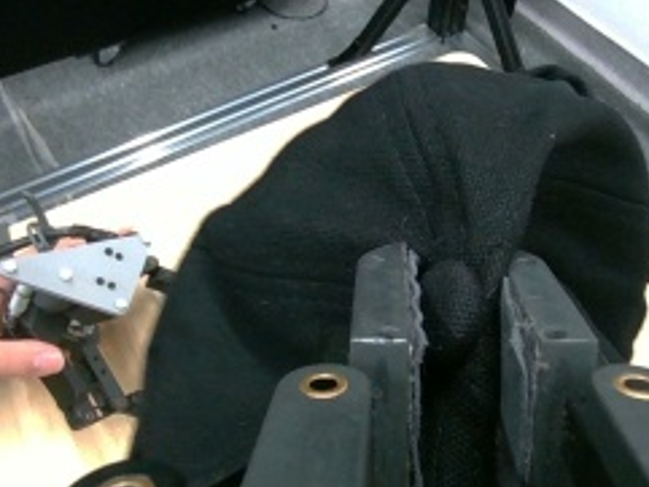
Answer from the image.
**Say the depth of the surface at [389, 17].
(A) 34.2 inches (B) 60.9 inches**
B

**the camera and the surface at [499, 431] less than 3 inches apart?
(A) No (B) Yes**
A

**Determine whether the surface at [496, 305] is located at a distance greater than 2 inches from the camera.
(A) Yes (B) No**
A

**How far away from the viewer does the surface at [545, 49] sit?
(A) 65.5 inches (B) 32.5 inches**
A

